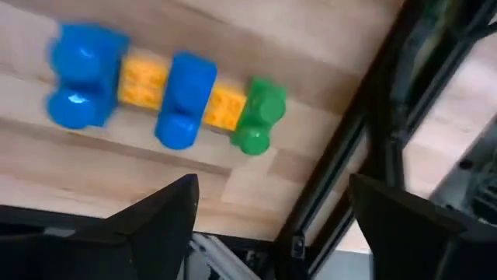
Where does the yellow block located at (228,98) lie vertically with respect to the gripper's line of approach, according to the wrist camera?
Up: 17 mm.
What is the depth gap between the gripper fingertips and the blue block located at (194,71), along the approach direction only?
~74 mm.
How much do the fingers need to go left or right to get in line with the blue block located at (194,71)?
Left: 49 mm.
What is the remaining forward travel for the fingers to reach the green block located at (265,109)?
~101 mm.
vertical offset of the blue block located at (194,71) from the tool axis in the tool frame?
Up: 40 mm.
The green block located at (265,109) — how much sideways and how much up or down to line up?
Left: 1 mm, up: 8 mm.
